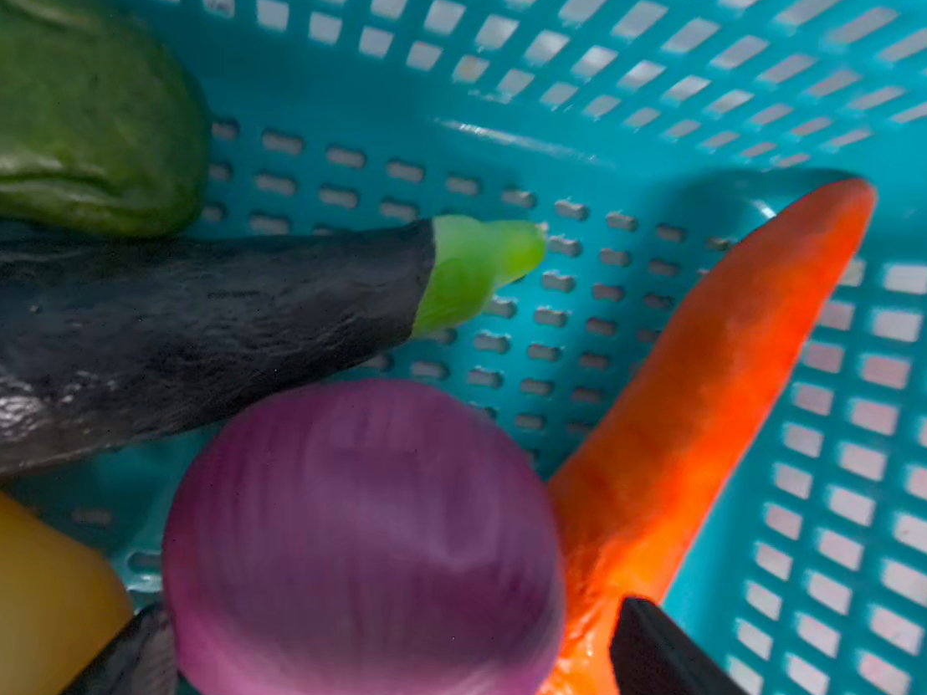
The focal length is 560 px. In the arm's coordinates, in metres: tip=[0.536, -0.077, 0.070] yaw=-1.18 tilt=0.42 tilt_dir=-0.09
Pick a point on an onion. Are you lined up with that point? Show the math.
Onion: at (364, 537)
Spot straight below the gripper: (387, 628)
Offset right in the picture ≈ -0.005 m
Offset up in the picture ≈ 0.019 m
Picture right, in the arm's axes = (cos(yaw), sin(yaw)) = (cos(-1.18), sin(-1.18)) = (0.381, -0.925)
Picture up, in the arm's axes = (-sin(yaw), cos(yaw)) = (0.925, 0.381)
Move = offset right · picture right + offset up · picture up = -0.005 · (0.381, -0.925) + 0.019 · (0.925, 0.381) = (0.016, 0.012) m
Goal = tip + move = (0.536, -0.077) + (0.016, 0.012) = (0.552, -0.065) m
Length of the move = √(0.016² + 0.012²) = 0.02000 m
Lined up (within 0.02 m)? 0.02000 ≥ 0.02, so no
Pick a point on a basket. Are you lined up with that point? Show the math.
Basket: at (916, 13)
Spot straight below the gripper: (387, 628)
Offset right in the picture ≈ 0.080 m
Offset up in the picture ≈ 0.094 m
Picture right, in the arm's axes = (cos(yaw), sin(yaw)) = (cos(-1.18), sin(-1.18)) = (0.381, -0.925)
Picture up, in the arm's axes = (-sin(yaw), cos(yaw)) = (0.925, 0.381)
Move = offset right · picture right + offset up · picture up = 0.080 · (0.381, -0.925) + 0.094 · (0.925, 0.381) = (0.117, -0.038) m
Goal = tip + move = (0.536, -0.077) + (0.117, -0.038) = (0.653, -0.115) m
Length of the move = √(0.117² + (-0.038)²) = 0.123 m
Lined up (within 0.02 m)? 0.123 ≥ 0.02, so no
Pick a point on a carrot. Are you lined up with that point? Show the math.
Carrot: at (723, 378)
Spot straight below the gripper: (387, 628)
Offset right in the picture ≈ 0.080 m
Offset up in the picture ≈ 0.032 m
Picture right, in the arm's axes = (cos(yaw), sin(yaw)) = (cos(-1.18), sin(-1.18)) = (0.381, -0.925)
Picture up, in the arm's axes = (-sin(yaw), cos(yaw)) = (0.925, 0.381)
Move = offset right · picture right + offset up · picture up = 0.080 · (0.381, -0.925) + 0.032 · (0.925, 0.381) = (0.060, -0.062) m
Goal = tip + move = (0.536, -0.077) + (0.060, -0.062) = (0.596, -0.139) m
Length of the move = √(0.060² + (-0.062)²) = 0.086 m
Lined up (within 0.02 m)? 0.086 ≥ 0.02, so no
